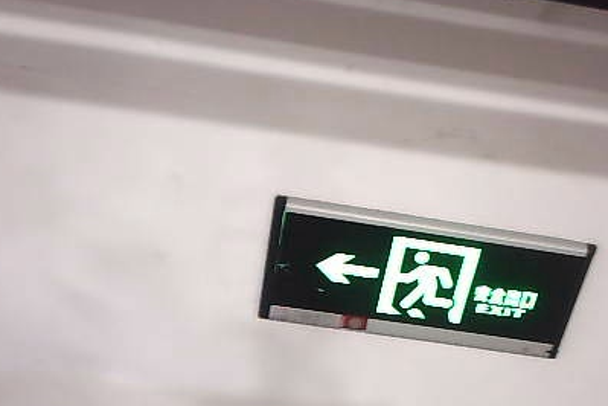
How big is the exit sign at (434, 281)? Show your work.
Physical size ~ 37.8 cm
Edge pixels: (269, 256), (573, 302)
Size in pixels = sqrt((573 - 269)**2 + (302 - 256)**2) = 307 px
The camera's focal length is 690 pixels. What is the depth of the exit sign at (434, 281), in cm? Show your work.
Distance from the camera = focal length * physical size / size in pixels = 690 * 37.8 / 307 = 85.0 cm
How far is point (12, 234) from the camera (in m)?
0.797
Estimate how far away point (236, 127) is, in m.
0.744
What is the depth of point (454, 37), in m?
0.708
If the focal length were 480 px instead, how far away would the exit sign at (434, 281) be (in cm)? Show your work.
Distance from the camera = focal length * physical size / size in pixels = 480 * 37.8 / 307 = 59.1 cm
